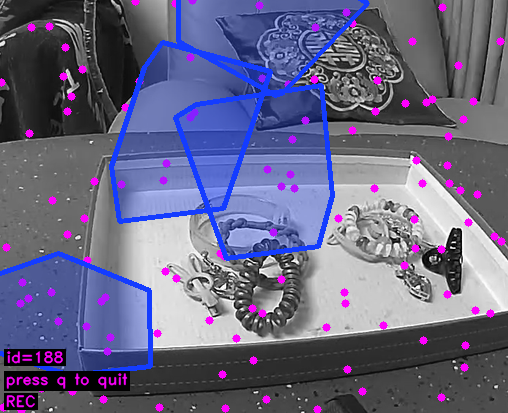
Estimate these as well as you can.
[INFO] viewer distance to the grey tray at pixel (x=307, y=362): 22cm
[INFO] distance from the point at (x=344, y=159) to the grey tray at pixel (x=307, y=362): 23cm
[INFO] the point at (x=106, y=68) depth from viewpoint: 115cm
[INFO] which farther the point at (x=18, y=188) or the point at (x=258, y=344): the point at (x=18, y=188)
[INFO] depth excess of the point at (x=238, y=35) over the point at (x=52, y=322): 73cm
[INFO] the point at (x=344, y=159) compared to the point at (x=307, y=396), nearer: the point at (x=307, y=396)
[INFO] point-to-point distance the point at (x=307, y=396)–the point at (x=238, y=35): 90cm
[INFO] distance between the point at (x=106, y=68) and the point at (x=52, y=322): 104cm
